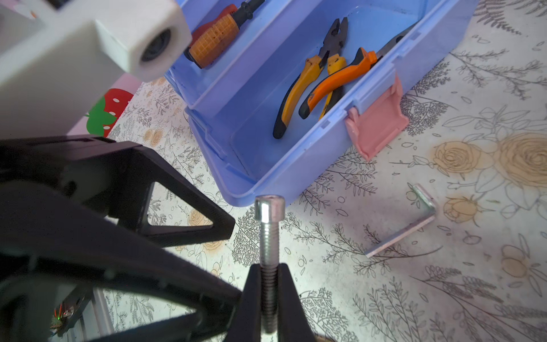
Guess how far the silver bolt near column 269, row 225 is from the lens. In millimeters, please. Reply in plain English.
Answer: It's about 87 millimetres away.
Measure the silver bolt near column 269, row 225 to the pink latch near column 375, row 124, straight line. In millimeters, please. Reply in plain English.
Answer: roughly 133 millimetres
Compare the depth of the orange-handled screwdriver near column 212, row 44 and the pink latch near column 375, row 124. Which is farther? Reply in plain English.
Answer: The orange-handled screwdriver lies farther out.
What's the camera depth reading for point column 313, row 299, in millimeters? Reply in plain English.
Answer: The depth is 165 millimetres.
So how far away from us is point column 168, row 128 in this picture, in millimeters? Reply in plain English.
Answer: Looks like 387 millimetres.
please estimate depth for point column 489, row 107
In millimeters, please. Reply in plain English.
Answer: Somewhere near 155 millimetres.
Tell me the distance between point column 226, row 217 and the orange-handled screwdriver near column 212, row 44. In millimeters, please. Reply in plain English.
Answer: Close to 189 millimetres.
